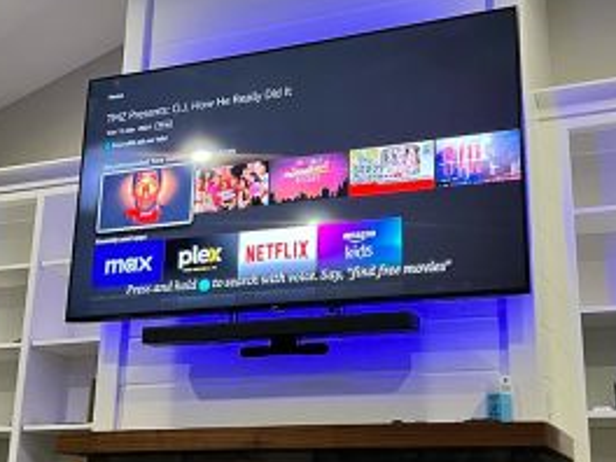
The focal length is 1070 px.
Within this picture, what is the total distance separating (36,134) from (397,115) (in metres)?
2.30

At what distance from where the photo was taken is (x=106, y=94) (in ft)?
14.0

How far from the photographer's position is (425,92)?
3.70m

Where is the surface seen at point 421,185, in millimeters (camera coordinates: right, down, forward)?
(380, -155, 3616)

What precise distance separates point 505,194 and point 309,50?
0.95 meters

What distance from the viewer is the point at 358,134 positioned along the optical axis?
3.77 meters

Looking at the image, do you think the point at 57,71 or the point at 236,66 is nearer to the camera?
the point at 236,66

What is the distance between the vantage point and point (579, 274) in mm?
3935

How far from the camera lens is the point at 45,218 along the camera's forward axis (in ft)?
15.4

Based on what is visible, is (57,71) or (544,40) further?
(57,71)

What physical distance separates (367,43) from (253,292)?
985mm

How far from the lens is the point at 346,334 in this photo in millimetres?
3575

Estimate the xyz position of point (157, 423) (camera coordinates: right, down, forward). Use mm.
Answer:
(-544, 692, 3879)

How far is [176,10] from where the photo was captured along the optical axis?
442cm

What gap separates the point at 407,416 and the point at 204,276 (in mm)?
872

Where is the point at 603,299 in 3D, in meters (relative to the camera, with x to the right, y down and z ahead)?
(1.06, 0.24, 3.89)

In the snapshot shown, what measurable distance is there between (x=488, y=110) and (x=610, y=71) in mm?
790

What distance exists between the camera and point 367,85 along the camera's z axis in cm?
379

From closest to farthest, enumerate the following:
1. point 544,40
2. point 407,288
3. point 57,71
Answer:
point 407,288, point 544,40, point 57,71

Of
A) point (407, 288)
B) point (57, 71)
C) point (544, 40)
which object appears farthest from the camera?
point (57, 71)

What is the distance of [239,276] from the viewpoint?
3774 mm

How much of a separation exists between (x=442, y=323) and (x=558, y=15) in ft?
4.77
